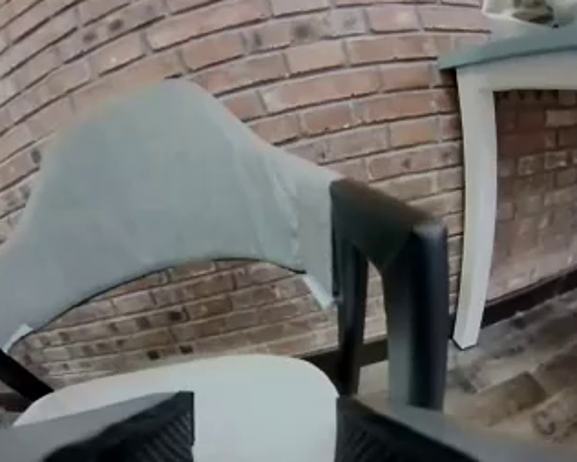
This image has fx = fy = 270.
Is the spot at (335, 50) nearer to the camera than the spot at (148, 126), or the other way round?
spot at (148, 126)
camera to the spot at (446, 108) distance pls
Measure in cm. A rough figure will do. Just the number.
55
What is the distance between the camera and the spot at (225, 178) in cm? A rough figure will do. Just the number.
32
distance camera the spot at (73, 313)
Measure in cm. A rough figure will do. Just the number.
60
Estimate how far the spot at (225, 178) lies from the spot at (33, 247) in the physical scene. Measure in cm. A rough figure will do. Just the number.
29
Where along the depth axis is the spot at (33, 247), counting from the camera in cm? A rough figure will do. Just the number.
30
